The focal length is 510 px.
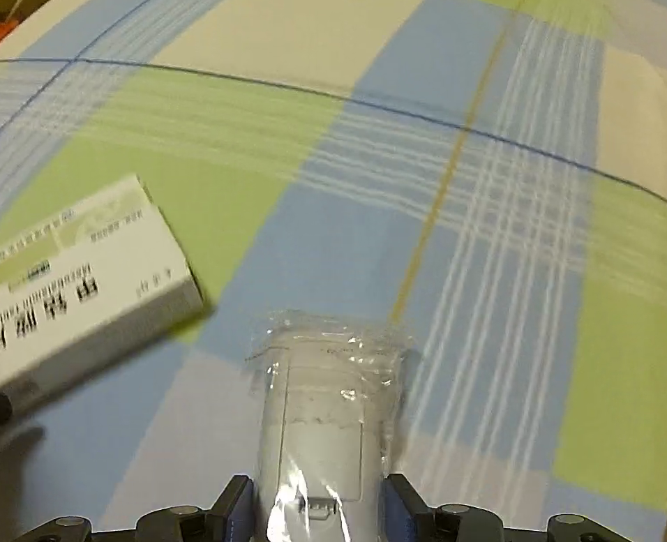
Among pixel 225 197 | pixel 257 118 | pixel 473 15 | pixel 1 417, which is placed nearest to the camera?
pixel 1 417

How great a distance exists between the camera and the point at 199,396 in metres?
0.190

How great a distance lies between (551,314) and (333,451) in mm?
124

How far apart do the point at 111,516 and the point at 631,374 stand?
8.48 inches

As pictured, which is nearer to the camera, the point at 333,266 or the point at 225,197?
the point at 333,266

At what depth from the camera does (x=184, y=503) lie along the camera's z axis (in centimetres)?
16.5

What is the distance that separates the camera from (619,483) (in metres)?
0.166

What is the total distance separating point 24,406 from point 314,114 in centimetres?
21.1

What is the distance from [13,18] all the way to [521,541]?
4.141 feet

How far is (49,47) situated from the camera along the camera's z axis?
36.5cm

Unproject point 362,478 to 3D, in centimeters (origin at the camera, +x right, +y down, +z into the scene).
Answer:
(0.8, 5.5, 13.1)

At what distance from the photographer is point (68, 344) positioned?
0.576ft

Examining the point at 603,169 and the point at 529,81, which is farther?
the point at 529,81

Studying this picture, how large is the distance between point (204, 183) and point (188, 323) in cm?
8.2

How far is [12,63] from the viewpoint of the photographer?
359mm

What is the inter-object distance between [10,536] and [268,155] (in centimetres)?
21.6

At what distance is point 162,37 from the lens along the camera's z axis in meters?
0.352

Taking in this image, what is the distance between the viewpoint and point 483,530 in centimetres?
8.2

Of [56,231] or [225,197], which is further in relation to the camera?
[225,197]

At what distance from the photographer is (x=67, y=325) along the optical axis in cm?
17.9

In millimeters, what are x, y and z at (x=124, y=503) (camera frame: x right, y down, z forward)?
(-76, 82, 164)

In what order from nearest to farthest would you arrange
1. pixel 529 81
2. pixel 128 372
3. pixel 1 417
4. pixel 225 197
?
pixel 1 417 < pixel 128 372 < pixel 225 197 < pixel 529 81

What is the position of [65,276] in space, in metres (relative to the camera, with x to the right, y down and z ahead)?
(-0.107, -0.001, 0.191)
